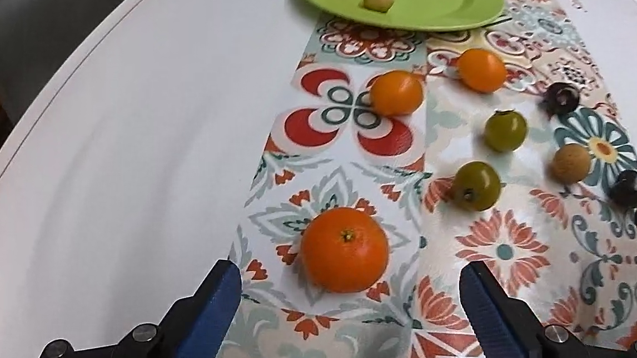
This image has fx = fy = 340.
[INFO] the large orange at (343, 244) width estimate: 4.0 centimetres
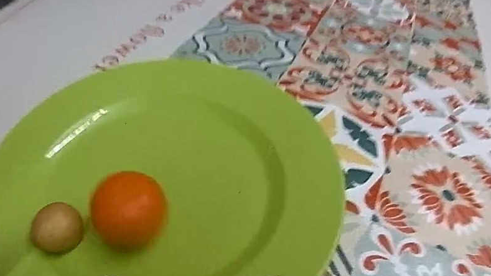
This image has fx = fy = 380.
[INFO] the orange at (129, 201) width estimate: 3.9 centimetres
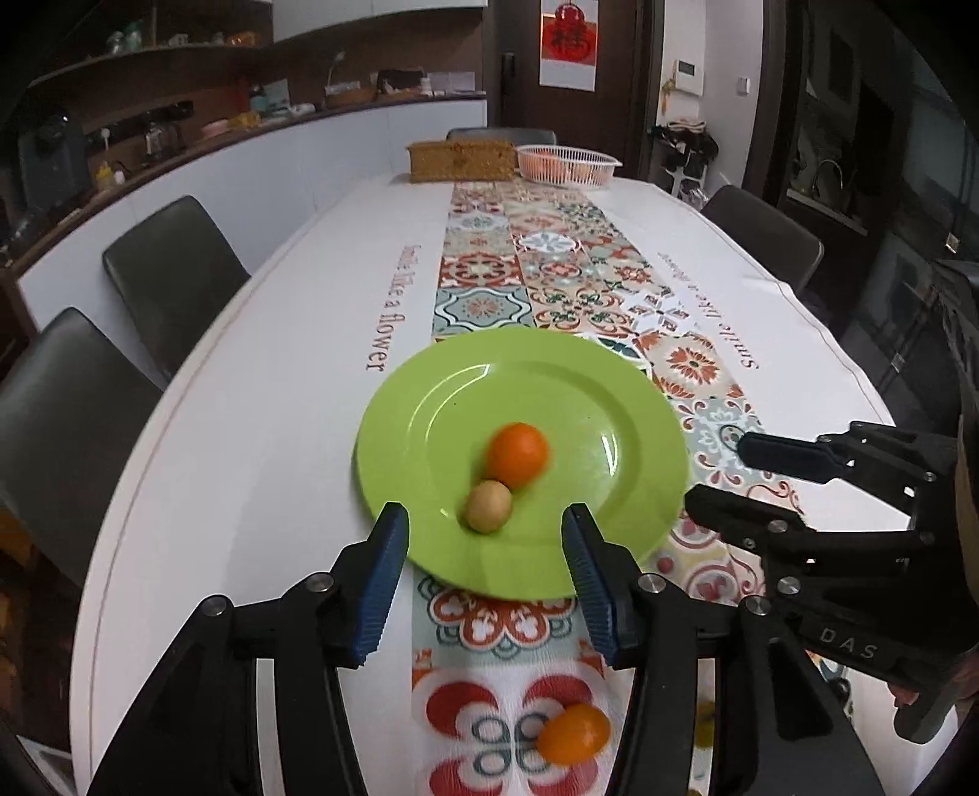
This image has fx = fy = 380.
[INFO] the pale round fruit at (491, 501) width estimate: 2.5 centimetres
